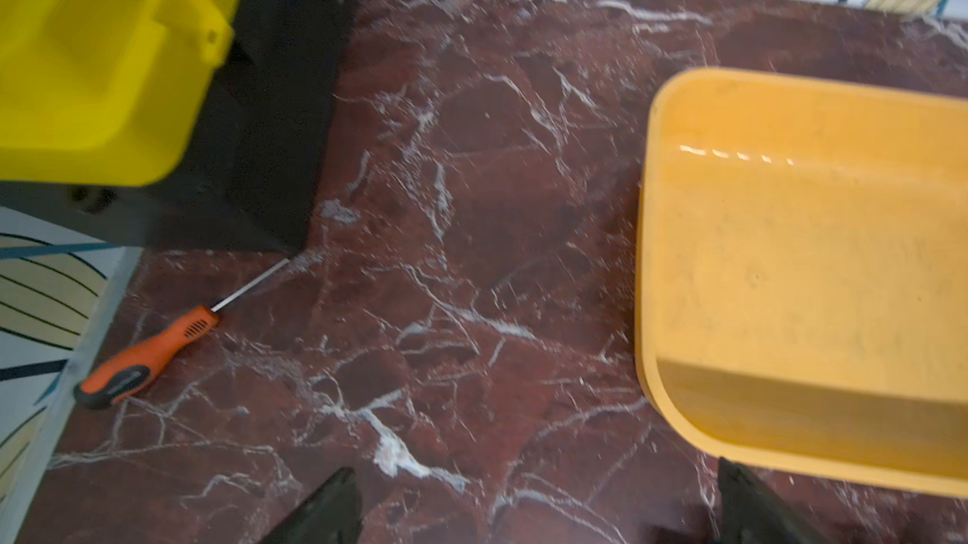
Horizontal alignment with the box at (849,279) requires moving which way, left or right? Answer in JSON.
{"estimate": "right"}
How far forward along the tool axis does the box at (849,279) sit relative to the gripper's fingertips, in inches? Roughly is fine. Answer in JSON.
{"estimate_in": 8}
